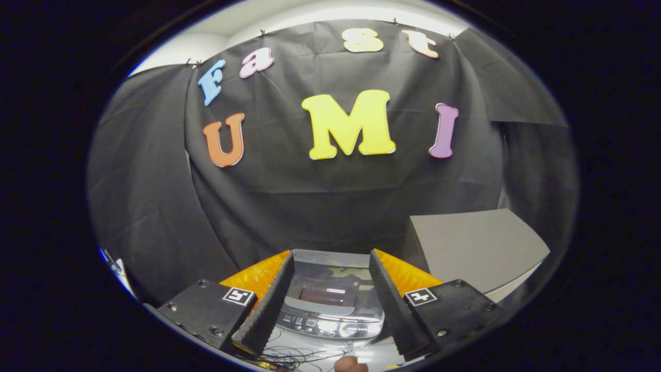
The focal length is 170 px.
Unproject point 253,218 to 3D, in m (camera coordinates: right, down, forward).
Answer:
(-0.475, 0.205, 0.868)

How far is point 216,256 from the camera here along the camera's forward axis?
81.9cm

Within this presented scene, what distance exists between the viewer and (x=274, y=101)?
609 mm

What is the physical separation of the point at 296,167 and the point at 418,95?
2.151 ft

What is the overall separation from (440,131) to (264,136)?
79.3 centimetres

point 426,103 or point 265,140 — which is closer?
point 426,103

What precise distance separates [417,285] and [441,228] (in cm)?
32.1

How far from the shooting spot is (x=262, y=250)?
981 mm

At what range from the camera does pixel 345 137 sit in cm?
64.3

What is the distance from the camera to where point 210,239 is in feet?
2.66

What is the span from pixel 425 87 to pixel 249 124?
0.83 metres

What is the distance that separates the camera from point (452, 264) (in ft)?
0.72

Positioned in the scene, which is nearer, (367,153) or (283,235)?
(367,153)

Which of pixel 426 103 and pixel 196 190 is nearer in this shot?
pixel 426 103

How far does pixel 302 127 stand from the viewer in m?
0.65

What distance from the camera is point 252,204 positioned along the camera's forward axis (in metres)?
0.83

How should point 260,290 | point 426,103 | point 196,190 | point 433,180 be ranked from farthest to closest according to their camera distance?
point 196,190, point 433,180, point 426,103, point 260,290

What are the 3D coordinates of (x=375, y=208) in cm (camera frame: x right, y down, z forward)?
(18.9, 11.5, 75.7)

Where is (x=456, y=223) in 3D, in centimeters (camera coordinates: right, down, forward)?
(30.8, 10.6, 32.8)

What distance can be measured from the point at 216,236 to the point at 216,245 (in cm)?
7.3

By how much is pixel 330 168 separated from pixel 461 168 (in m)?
0.63

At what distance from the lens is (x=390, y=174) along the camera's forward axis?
0.69 metres

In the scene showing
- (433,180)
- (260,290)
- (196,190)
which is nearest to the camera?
(260,290)
